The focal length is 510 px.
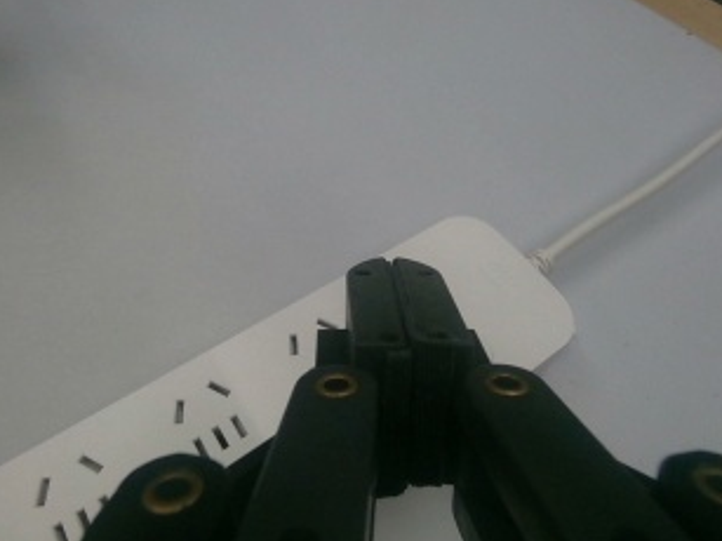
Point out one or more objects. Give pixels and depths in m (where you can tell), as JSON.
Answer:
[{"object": "power strip", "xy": [224, 398], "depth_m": 0.161}, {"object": "cord", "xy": [683, 163]}]

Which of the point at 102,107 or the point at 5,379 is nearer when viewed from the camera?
the point at 5,379

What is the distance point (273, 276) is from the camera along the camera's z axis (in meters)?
0.225

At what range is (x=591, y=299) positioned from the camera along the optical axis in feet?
0.771

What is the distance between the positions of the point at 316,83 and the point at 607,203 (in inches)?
6.83

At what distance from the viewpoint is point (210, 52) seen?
0.307m

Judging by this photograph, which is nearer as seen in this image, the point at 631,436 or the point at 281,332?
the point at 281,332

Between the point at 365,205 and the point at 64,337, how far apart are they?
145mm

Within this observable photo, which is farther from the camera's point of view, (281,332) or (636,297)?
(636,297)

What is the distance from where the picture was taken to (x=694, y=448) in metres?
0.203

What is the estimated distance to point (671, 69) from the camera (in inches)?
13.17

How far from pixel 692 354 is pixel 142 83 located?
0.309 meters

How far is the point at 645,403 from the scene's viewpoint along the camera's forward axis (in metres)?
0.211

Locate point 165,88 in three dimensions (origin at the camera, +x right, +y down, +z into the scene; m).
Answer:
(-0.112, -0.104, 0.285)

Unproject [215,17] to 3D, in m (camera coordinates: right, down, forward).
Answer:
(-0.096, -0.165, 0.327)

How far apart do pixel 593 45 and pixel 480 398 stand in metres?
0.348

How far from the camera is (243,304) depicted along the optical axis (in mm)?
216

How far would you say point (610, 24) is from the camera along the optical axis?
0.358 m
